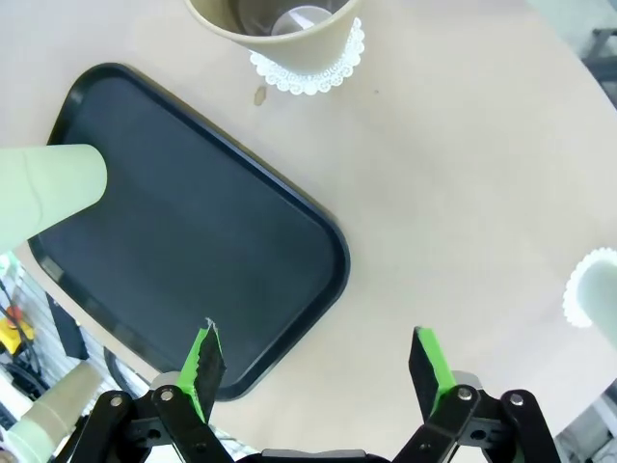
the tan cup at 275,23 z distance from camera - 10.1 in
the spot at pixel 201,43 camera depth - 10.5 in
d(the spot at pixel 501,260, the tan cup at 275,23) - 11.7 in
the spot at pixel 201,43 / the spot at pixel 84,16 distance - 6.2 in
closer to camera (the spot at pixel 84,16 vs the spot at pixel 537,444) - the spot at pixel 537,444
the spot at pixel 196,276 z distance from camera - 13.0 in
